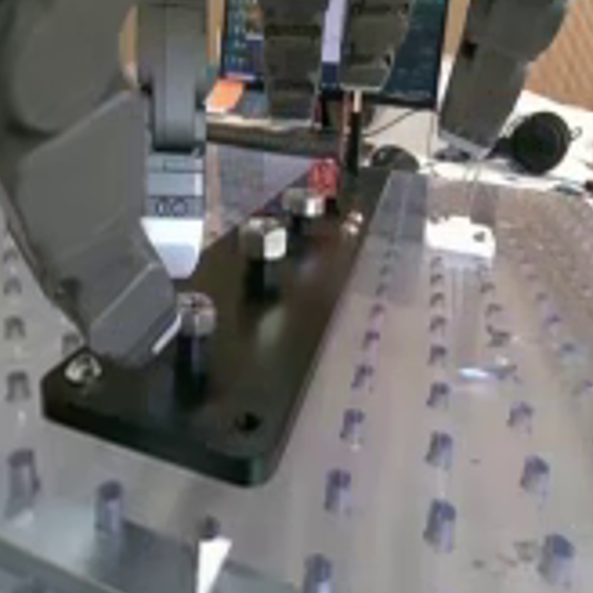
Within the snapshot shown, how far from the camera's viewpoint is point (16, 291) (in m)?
0.199

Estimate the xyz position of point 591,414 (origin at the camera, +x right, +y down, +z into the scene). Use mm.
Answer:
(94, 28, 164)

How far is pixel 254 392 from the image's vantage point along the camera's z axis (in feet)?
0.465

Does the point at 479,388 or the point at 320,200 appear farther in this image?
the point at 320,200

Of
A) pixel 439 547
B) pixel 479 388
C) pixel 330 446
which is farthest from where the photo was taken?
pixel 479 388

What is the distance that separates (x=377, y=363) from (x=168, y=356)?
73 mm

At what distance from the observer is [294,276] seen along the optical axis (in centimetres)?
21.7

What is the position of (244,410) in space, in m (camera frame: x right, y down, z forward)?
(-0.014, 0.023, 0.134)

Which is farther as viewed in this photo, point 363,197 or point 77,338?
point 363,197

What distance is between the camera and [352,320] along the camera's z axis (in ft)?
0.672

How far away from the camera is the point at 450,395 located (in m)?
0.165

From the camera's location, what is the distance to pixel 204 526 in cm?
10.9

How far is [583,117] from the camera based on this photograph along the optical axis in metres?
1.127

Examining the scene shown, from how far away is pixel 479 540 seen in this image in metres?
0.116

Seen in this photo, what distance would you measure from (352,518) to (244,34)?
4.005ft

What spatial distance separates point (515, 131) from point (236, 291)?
98.8cm

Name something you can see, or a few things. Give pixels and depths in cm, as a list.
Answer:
- black plate [131,403]: 13.1 cm

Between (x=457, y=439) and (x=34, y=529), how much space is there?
0.361 ft
